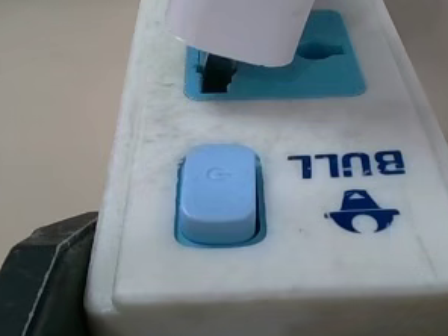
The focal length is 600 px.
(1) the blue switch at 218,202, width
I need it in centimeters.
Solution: 1.0 centimeters
